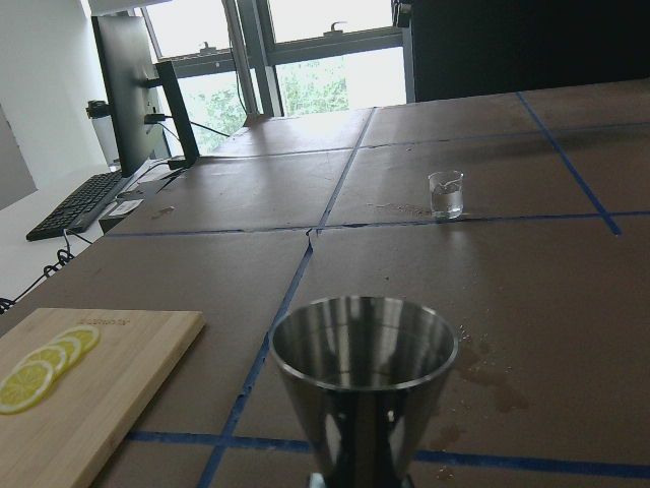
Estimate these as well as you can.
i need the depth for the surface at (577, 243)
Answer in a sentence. Seen from the camera, the surface at (577, 243) lies at a depth of 585 millimeters.
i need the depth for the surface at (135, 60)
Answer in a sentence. Seen from the camera, the surface at (135, 60) lies at a depth of 1117 millimeters.
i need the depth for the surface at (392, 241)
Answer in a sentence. Seen from the camera, the surface at (392, 241) lies at a depth of 663 millimeters.
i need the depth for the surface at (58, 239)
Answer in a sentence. Seen from the camera, the surface at (58, 239) lies at a depth of 1129 millimeters.
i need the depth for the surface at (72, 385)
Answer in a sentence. Seen from the camera, the surface at (72, 385) lies at a depth of 461 millimeters.
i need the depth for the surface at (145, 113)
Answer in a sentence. Seen from the camera, the surface at (145, 113) lies at a depth of 1162 millimeters.
